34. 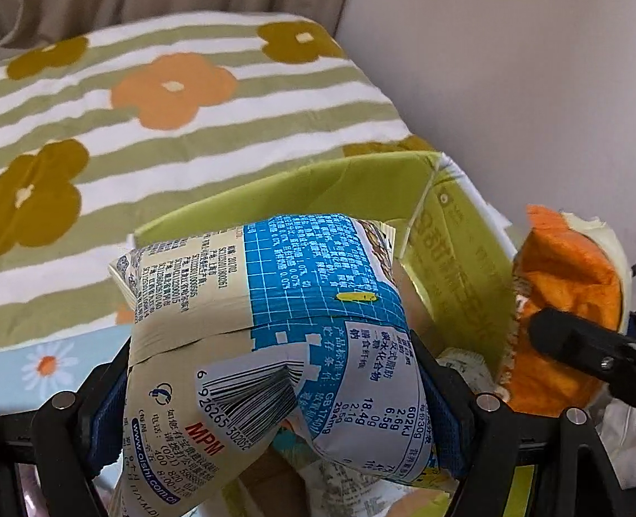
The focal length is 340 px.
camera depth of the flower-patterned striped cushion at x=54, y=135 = 531 millimetres.
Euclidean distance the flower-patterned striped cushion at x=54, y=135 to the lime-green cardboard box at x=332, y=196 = 664 millimetres.
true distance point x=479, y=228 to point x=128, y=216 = 524 millimetres.
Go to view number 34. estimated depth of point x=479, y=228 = 257 millimetres.
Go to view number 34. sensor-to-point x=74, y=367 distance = 242 millimetres.
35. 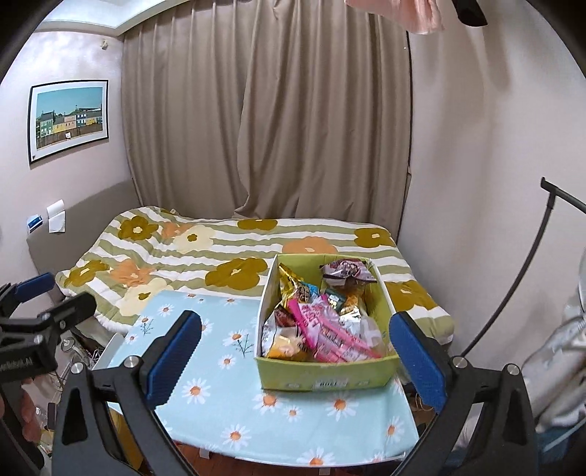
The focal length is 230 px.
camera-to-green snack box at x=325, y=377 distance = 317 millimetres.
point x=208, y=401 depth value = 334 millimetres.
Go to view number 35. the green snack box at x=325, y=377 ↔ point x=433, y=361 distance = 297 millimetres.
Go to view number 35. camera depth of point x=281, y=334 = 344 millimetres.
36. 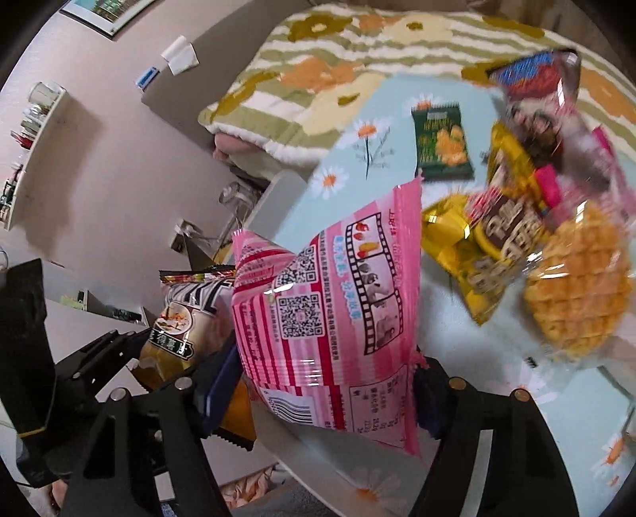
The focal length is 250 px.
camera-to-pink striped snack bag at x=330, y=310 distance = 78 millimetres.
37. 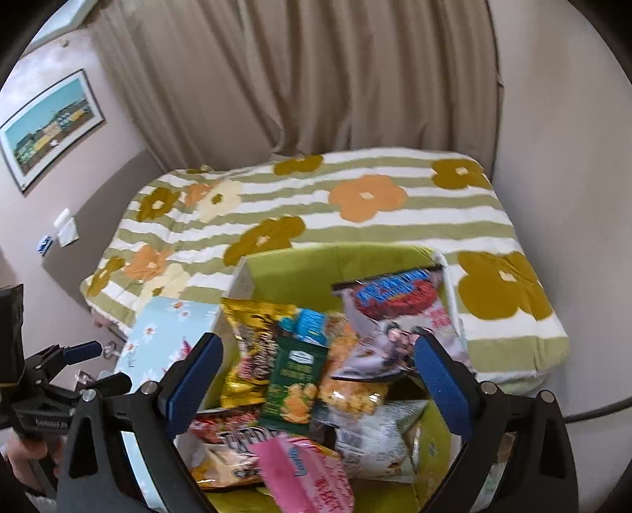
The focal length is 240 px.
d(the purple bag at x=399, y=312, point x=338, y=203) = 744 millimetres.
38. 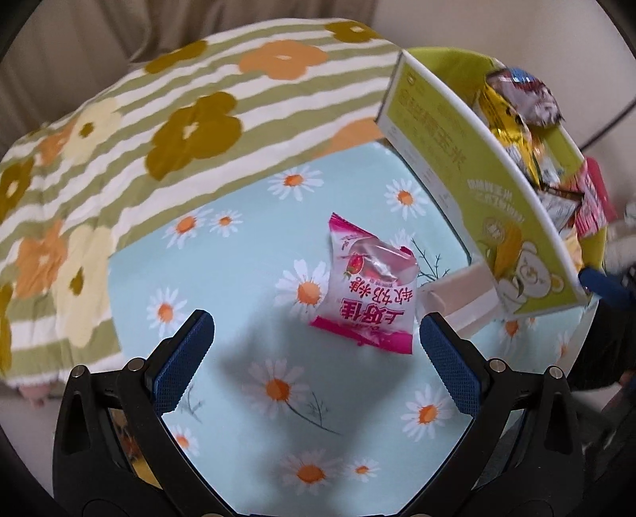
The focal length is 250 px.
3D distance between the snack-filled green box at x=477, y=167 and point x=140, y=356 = 388 millimetres.
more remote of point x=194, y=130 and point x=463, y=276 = Point x=194, y=130.
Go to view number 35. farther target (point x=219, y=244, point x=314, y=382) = Point x=219, y=244.
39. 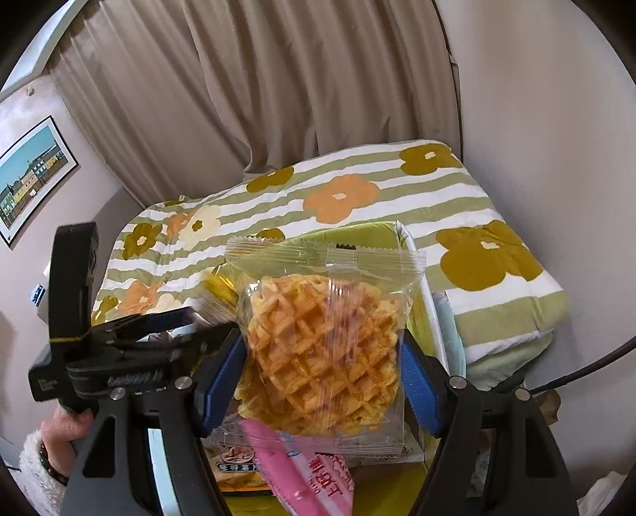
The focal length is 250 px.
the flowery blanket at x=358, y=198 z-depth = 846 millimetres.
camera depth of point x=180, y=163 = 1331 millimetres.
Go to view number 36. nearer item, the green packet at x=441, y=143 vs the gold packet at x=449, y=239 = The gold packet.
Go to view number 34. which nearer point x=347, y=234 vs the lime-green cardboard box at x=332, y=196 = Point x=347, y=234.
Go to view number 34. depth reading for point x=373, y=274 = 95 millimetres.
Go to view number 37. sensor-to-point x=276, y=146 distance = 1285 millimetres.
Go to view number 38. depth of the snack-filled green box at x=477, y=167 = 182 millimetres.
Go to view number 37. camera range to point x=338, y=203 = 875 millimetres.
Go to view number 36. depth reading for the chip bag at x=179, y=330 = 125 millimetres.
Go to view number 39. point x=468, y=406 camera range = 58 millimetres.
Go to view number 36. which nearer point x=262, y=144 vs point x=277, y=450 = Point x=277, y=450.
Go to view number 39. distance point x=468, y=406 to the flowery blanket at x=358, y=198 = 849 millimetres.
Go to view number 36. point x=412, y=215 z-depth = 81 millimetres.
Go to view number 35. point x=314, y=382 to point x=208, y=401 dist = 209 millimetres.
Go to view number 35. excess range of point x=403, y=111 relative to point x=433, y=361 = 1063 millimetres.
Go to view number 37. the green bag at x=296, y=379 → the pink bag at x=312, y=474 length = 99 millimetres.
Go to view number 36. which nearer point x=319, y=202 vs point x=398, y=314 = Point x=398, y=314.
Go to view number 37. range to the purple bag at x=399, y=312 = 186 millimetres.
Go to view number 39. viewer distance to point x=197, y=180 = 1446 millimetres.
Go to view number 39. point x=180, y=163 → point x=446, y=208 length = 1575 millimetres.
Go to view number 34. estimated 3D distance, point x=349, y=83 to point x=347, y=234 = 810 millimetres.
